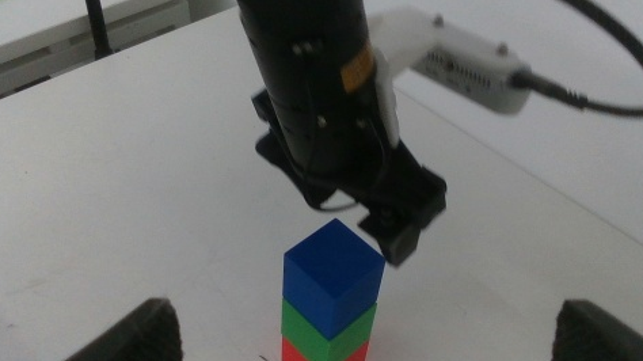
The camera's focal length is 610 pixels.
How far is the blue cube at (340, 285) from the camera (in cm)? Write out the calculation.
Physical span: about 6.6 cm
Opposite edges: (298, 243), (365, 310)
Span in pixels = sqrt((365 - 298)^2 + (310 - 243)^2) = 95 px
Depth = focal length * physical span / span in pixels = 610 * 6.6 / 95 = 42.4 cm
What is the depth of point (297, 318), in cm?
43.0
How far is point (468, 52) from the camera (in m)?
0.331
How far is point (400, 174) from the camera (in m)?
0.325
